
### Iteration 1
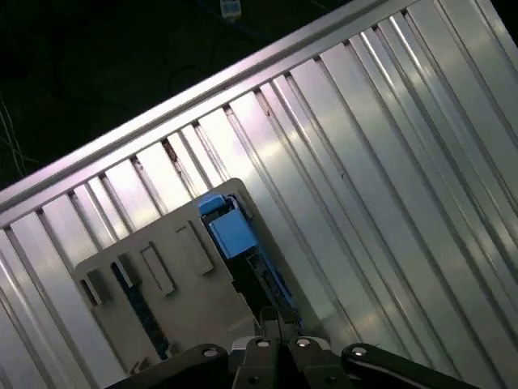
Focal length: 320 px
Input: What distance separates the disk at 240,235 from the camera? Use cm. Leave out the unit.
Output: 20
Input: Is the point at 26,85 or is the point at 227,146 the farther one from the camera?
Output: point at 26,85
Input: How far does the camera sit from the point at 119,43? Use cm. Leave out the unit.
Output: 118
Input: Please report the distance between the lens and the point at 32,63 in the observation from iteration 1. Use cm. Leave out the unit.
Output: 117

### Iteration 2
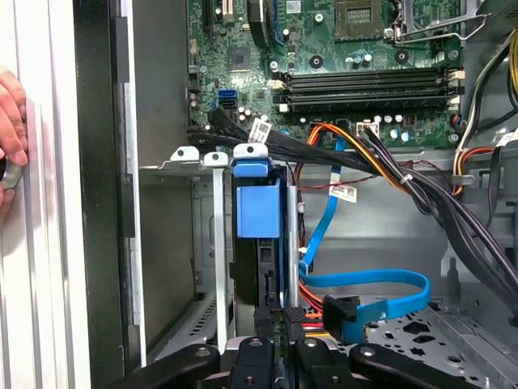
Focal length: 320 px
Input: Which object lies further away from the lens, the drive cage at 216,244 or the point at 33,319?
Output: point at 33,319
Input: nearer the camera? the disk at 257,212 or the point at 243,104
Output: disk at 257,212
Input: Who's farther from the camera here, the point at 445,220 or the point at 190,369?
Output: point at 445,220
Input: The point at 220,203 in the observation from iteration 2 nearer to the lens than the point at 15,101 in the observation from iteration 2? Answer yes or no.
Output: yes
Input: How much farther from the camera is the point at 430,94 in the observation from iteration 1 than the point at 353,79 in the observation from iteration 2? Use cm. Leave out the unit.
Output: 9
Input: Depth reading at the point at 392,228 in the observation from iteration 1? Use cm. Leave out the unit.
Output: 37
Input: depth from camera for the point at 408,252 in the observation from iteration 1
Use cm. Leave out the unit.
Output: 37
